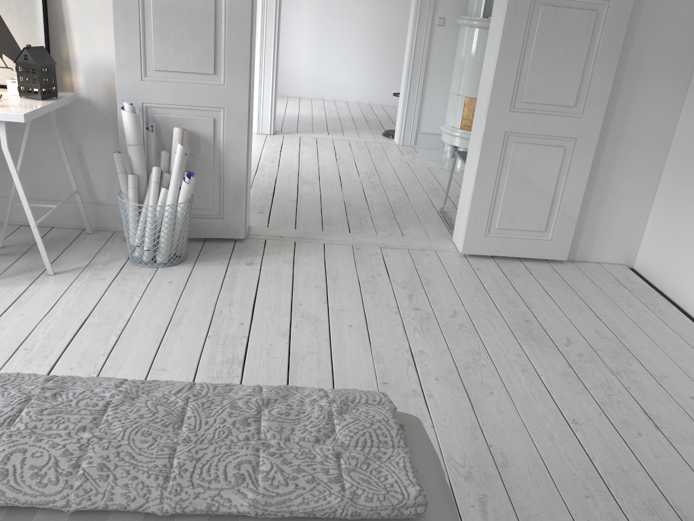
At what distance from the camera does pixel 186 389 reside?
122 cm

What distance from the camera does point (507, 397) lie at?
7.67ft

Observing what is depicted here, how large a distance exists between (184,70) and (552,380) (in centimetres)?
232

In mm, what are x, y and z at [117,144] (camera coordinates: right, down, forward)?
(-1268, -631, 3322)

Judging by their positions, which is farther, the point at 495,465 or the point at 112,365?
the point at 112,365

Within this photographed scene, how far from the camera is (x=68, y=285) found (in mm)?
2840

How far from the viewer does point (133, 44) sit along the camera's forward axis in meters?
2.99

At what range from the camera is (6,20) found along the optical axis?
9.80 feet

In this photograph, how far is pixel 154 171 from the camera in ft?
10.1

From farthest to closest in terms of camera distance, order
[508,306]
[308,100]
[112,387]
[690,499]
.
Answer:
1. [308,100]
2. [508,306]
3. [690,499]
4. [112,387]

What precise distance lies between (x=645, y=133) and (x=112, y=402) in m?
3.34

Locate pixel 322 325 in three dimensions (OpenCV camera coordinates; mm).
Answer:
(-112, 303, 2725)

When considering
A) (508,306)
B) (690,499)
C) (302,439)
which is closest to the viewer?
(302,439)

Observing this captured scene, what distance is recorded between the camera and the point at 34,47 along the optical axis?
2.86 meters

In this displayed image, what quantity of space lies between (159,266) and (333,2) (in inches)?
256

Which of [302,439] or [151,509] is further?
[302,439]

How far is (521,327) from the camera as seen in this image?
2.88m

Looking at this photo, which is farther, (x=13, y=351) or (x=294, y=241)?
(x=294, y=241)

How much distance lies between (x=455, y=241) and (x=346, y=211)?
0.85 meters

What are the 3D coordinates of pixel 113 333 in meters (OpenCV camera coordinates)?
(-0.97, 0.31, 2.49)

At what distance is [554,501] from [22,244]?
2.86 metres

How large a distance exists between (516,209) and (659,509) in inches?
78.4

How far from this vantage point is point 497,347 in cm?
268
